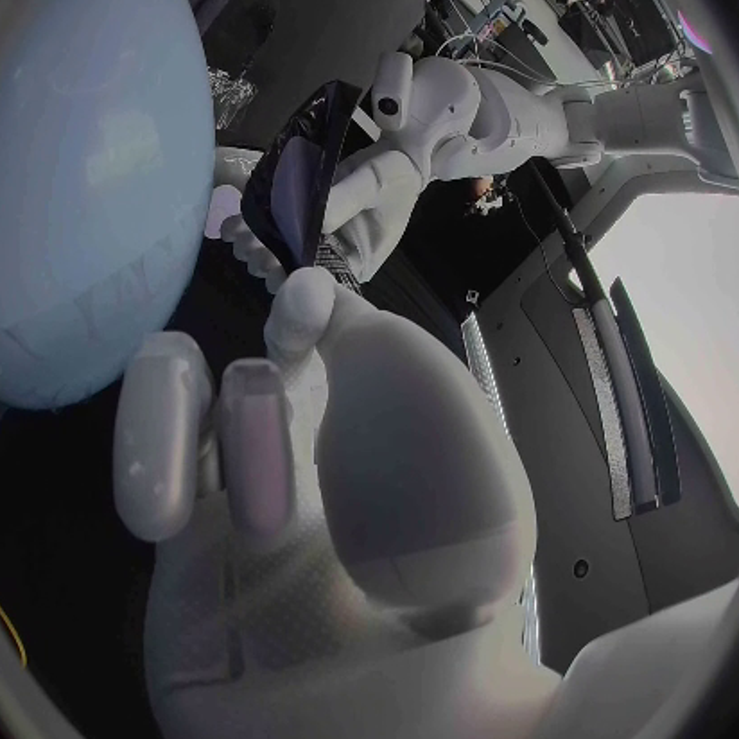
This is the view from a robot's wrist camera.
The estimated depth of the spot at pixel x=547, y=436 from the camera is 134.0 centimeters.
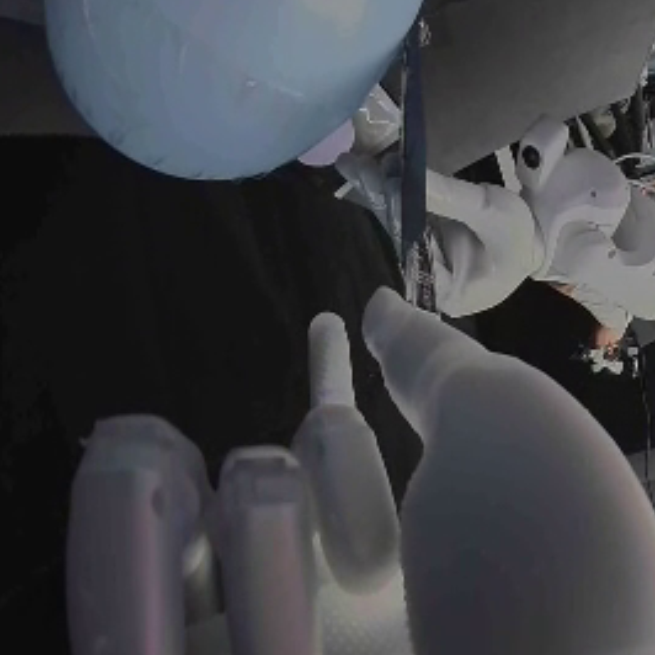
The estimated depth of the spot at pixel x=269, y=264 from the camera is 98.1 centimeters.
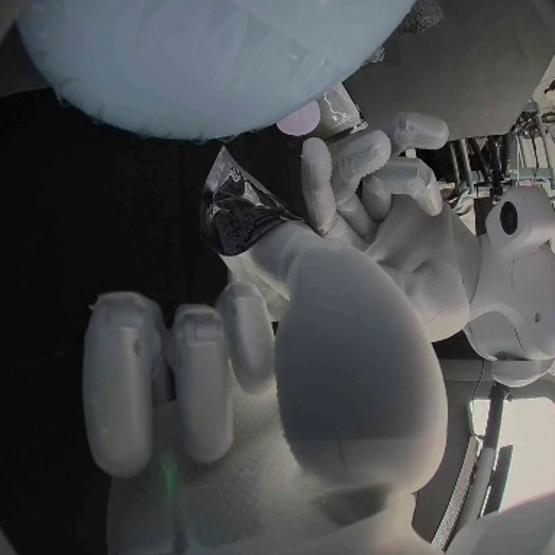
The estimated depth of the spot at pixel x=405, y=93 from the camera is 25.6 centimeters.
